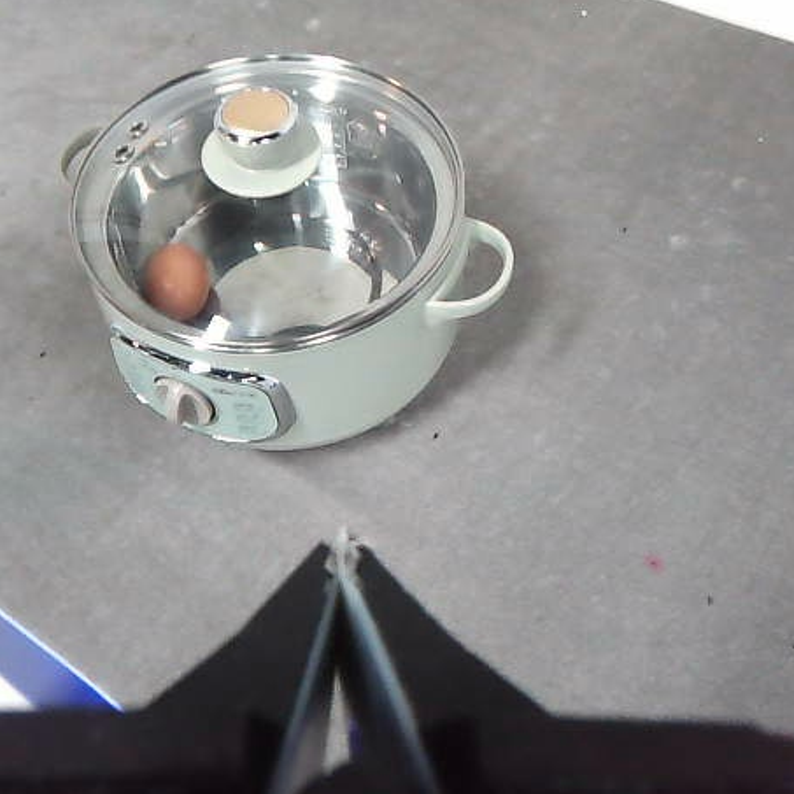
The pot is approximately 233 mm in width.
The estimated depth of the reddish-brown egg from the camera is 510 mm.
